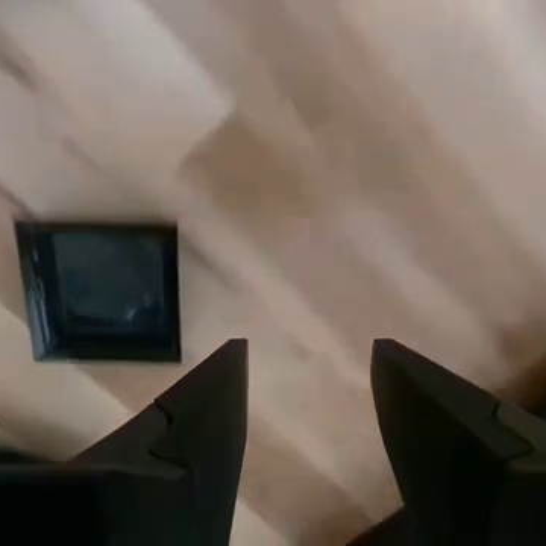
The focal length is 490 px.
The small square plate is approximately 2.6 inches in width.
